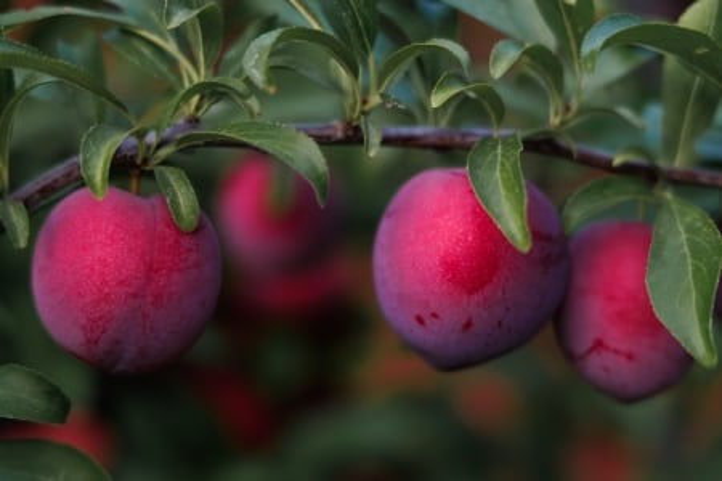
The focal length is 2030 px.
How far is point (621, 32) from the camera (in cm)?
49.7
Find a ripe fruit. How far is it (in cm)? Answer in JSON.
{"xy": [464, 271], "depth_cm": 52.7}
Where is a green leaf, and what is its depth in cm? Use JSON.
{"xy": [267, 143], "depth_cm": 49.8}
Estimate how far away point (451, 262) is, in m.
0.53
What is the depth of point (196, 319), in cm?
52.3
